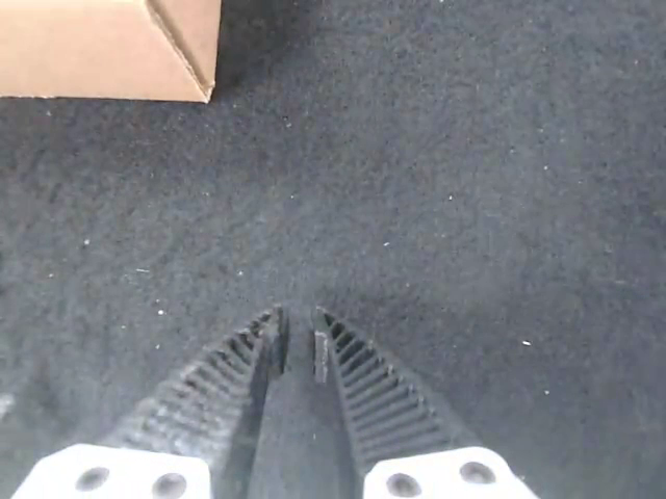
The difference in camera distance, pixel (538, 316) minus pixel (430, 437), is 6 cm.
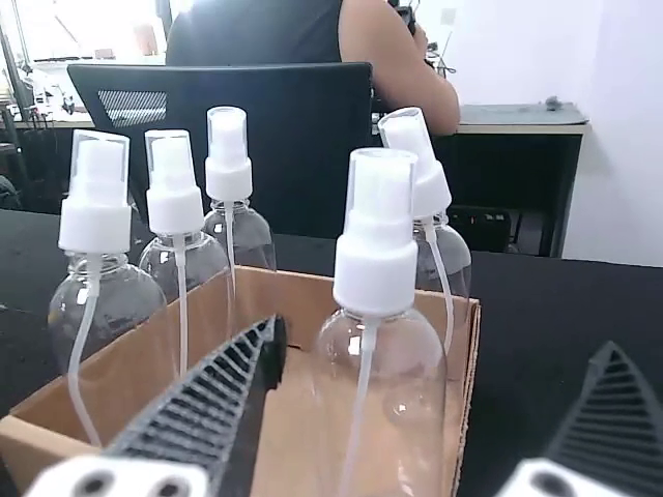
The difference in camera distance, pixel (247, 280) minus pixel (584, 440), is 18 cm.
